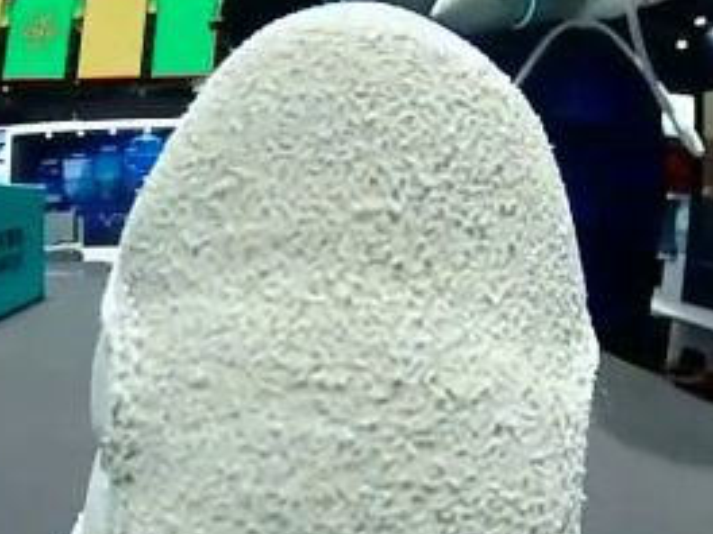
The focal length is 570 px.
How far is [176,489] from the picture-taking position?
2.28 inches

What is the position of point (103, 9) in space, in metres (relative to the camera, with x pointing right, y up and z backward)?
(-2.570, 2.860, -5.224)

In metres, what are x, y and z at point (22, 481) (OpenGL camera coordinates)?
(-0.137, -0.083, -0.193)

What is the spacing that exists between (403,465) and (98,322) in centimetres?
53.1

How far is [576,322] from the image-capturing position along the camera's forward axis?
6.8 cm

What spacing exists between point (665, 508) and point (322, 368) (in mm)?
221

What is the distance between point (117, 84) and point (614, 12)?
5.775 m

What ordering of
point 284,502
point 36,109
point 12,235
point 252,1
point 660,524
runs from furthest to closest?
point 36,109 → point 12,235 → point 252,1 → point 660,524 → point 284,502

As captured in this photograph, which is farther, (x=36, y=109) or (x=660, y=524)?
(x=36, y=109)

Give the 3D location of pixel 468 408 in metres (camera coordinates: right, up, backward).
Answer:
(0.013, -0.016, -0.062)

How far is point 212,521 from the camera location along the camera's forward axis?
0.057 meters

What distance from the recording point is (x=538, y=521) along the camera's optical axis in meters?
0.060

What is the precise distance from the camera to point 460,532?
5.8 centimetres

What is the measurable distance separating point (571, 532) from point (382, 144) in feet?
0.174

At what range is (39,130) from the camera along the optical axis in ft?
16.993

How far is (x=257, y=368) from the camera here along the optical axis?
2.41 inches

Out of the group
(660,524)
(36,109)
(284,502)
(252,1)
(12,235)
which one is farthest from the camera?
(36,109)

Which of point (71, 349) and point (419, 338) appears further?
point (71, 349)

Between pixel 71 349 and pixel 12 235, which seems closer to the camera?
pixel 71 349

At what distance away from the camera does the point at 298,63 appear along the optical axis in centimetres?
7.0

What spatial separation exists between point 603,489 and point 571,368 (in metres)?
0.200

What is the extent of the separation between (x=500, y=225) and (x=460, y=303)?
1.1 centimetres

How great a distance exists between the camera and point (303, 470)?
0.058 metres
